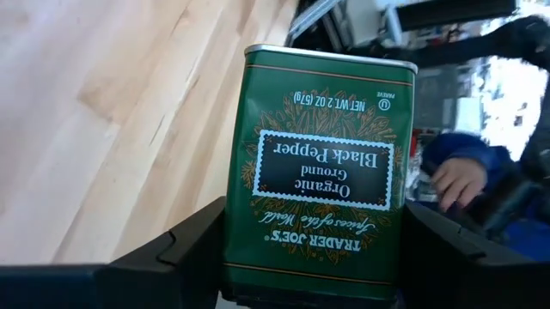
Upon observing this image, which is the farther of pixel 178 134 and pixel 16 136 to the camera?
pixel 178 134

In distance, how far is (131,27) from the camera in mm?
267

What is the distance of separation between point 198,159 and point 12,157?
175mm

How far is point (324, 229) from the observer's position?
3.35 inches

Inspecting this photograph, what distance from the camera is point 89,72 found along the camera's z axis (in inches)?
9.38

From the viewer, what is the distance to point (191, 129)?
334 mm

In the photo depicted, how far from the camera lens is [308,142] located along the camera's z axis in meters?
0.087

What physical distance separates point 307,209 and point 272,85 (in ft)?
0.133

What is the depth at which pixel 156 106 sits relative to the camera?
294 millimetres

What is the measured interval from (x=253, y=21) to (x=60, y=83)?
0.955 ft

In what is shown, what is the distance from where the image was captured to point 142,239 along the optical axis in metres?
0.285

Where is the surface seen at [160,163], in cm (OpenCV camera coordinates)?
(-12.7, 0.7, 30.0)

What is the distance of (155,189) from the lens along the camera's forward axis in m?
0.297

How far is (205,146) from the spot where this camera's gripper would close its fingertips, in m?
0.268

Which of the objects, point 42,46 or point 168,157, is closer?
point 42,46

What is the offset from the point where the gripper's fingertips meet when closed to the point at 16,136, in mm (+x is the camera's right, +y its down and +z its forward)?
(-199, -34, 90)

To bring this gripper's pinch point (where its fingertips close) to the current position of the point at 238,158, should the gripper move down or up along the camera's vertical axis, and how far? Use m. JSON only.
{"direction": "up", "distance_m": 0.019}

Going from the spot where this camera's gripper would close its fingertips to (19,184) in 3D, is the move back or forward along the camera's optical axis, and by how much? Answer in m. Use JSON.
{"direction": "forward", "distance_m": 0.093}

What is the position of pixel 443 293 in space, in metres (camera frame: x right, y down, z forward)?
(0.040, 0.033, 0.066)

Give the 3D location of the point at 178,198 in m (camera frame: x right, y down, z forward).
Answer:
(-0.115, 0.048, 0.322)

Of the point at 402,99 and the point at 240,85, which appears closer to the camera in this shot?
the point at 402,99

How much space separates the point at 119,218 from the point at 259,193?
0.236m

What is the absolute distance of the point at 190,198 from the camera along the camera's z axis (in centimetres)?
33.7

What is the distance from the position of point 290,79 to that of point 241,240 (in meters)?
0.053

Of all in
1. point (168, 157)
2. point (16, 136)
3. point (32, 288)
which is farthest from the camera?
point (168, 157)

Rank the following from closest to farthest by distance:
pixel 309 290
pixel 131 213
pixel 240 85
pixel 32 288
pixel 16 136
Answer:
pixel 32 288 < pixel 309 290 < pixel 16 136 < pixel 131 213 < pixel 240 85

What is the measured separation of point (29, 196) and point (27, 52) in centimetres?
10.7
